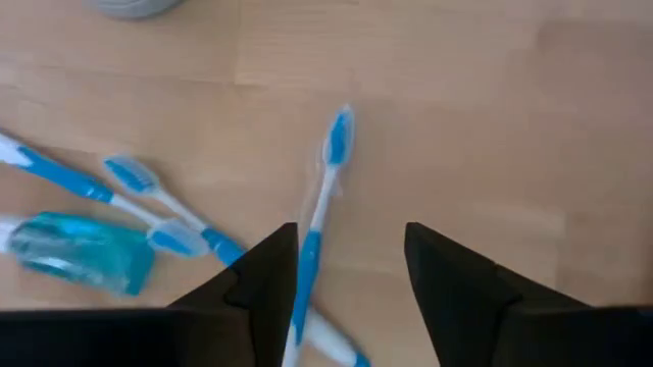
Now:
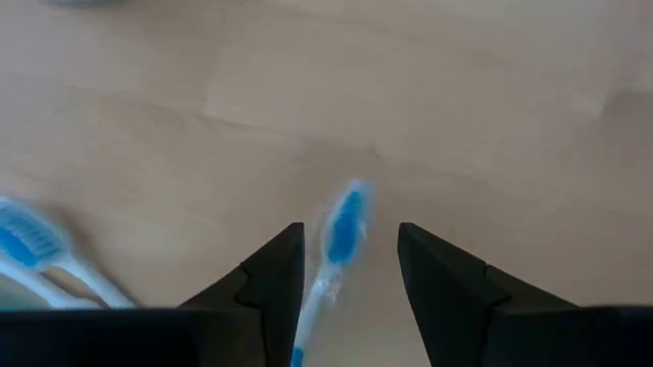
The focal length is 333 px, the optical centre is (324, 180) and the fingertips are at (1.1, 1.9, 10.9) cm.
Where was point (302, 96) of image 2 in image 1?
[303, 57]
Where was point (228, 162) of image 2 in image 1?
[256, 114]
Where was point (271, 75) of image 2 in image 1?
[280, 46]
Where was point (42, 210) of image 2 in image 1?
[138, 160]
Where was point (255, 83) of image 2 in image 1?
[268, 54]
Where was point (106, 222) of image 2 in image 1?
[180, 165]
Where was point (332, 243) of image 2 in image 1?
[330, 151]
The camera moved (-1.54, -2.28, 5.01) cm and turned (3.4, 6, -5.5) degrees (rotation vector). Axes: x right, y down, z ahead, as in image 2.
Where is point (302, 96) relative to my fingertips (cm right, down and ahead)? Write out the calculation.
In image 1: (303, 57)
Lens distortion: small
Without the rotation = (303, 57) rotated by (-3.4, -6, 5.5) degrees = (279, 75)
Disparity in x = 279 - 302 = -23 px
Pixels from centre = 279 - 324 = -45 px
Depth = (focal length × move right - pixels from centre × move ahead) / disparity = (333 × (-1.54) - (-45) × 5.01) / (-23) = (-512.82 - (-225.45)) / (-23) = -287.37 / (-23) = 12.5 cm
Right of the camera = (x - centre x) × depth / focal length = (302 - 324) × 12.5 / 333 = -0.8 cm
Down from the camera = (y - centre y) × depth / focal length = (96 - 180) × 12.5 / 333 = -3.2 cm
From the fingertips = (right, down, depth) - fingertips = (-0.8, -3.2, 12.5) - (1.1, 1.9, 10.9) = (-1.9, -5.1, 1.6) cm
Between the fingers? no
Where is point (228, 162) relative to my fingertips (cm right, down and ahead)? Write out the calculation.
In image 1: (256, 114)
Lens distortion: small
Without the rotation = (256, 114) rotated by (-3.4, -6, 5.5) degrees = (226, 125)
Disparity in y = 125 - 162 = -37 px
Pixels from centre = 125 - 180 = -55 px
Depth = (focal length × move down - pixels from centre × move ahead) / disparity = (333 × (-2.28) - (-55) × 5.01) / (-37) = (-759.24 - (-275.55)) / (-37) = -483.69 / (-37) = 13.1 cm
Right of the camera = (x - centre x) × depth / focal length = (228 - 324) × 13.1 / 333 = -3.8 cm
Down from the camera = (y - centre y) × depth / focal length = (162 - 180) × 13.1 / 333 = -0.7 cm
From the fingertips = (right, down, depth) - fingertips = (-3.8, -0.7, 13.1) - (1.1, 1.9, 10.9) = (-4.9, -2.6, 2.2) cm
Between the fingers? no
